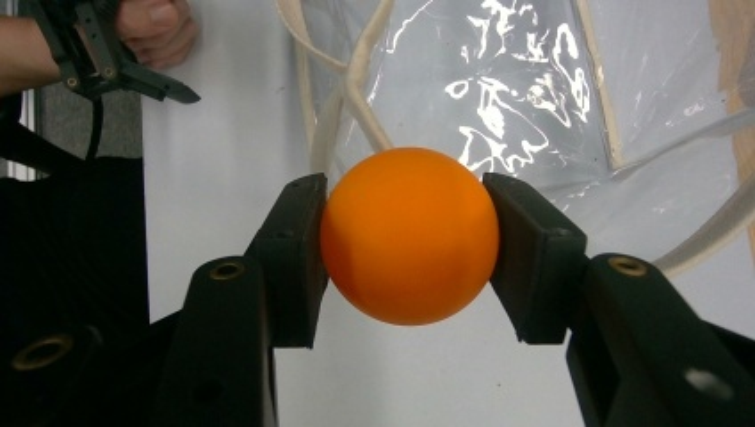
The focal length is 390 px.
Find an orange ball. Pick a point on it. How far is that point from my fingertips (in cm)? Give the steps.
Where the fingertips would meet: at (407, 235), depth ≈ 11.2 cm
Orange ball: at (410, 221), depth ≈ 8.5 cm
Forward = object depth - fingertip depth = 8.5 - 11.2 = -2.7 cm
Right of the fingertips ≈ -0.1 cm
Down from the fingertips ≈ -0.5 cm
Total distance = √(forward² + right² + down²) = √((-2.7)² + (-0.1)² + (-0.5)²) = 2.7 cm
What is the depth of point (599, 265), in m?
0.072
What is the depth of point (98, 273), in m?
0.422
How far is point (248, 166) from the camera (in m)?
0.339
